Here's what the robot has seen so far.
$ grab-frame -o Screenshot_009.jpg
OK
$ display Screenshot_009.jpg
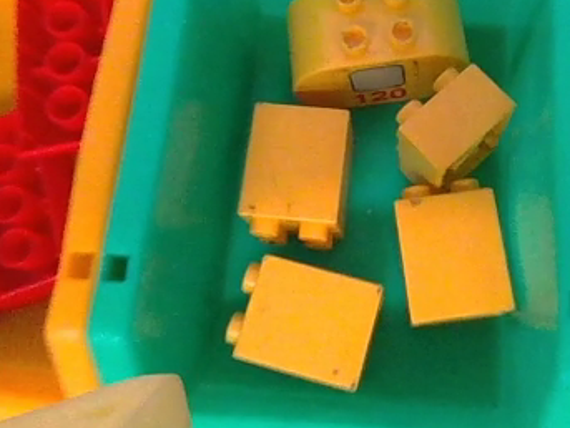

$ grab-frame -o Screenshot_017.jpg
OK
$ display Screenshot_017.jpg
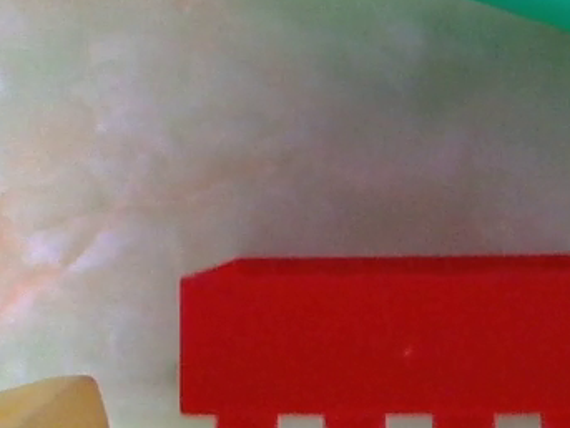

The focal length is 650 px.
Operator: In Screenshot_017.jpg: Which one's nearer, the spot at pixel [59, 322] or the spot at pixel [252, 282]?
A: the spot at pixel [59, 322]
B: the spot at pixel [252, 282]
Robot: B
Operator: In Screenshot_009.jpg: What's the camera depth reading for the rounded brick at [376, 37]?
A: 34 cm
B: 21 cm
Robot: B
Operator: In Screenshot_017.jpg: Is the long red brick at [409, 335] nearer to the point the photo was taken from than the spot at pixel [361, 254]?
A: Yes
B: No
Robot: A
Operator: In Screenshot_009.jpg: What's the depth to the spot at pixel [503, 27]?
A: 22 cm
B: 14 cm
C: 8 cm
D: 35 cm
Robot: A
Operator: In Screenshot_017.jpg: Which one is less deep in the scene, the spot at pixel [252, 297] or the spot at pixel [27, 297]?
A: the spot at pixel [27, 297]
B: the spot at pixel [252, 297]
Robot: B
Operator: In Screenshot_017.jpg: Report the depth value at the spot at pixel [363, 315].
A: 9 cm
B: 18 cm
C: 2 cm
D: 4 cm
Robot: A
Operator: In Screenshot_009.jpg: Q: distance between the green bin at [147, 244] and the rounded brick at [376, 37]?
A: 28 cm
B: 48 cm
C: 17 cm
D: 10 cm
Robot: D
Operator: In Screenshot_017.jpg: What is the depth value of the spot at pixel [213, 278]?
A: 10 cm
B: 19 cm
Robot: A
